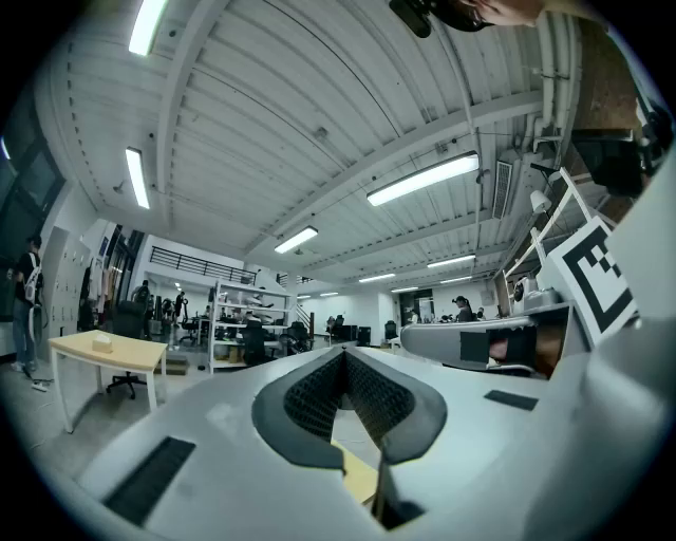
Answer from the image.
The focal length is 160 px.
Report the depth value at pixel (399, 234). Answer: about 305.1 cm
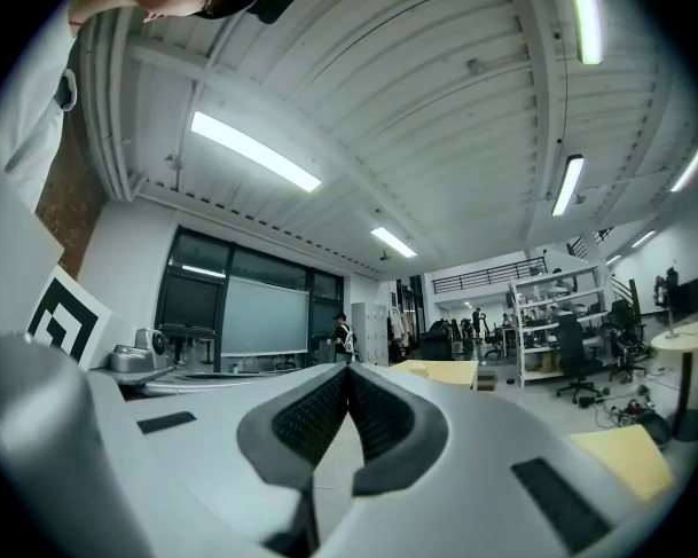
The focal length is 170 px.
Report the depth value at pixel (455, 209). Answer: about 220.7 cm
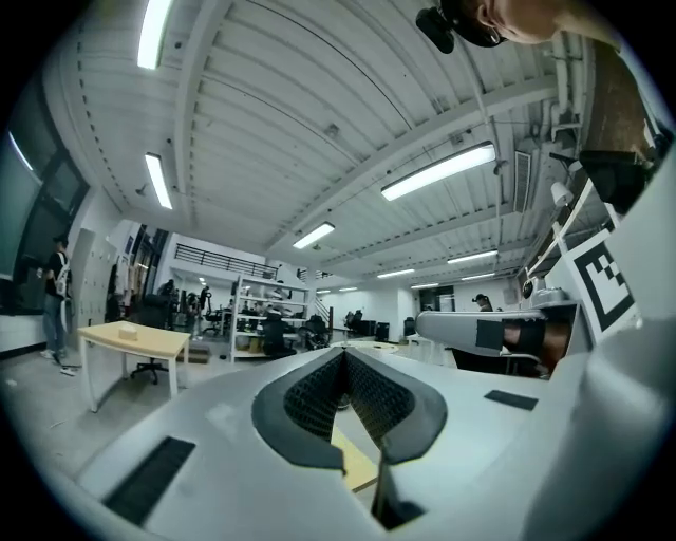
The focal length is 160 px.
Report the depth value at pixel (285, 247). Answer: about 407.1 cm
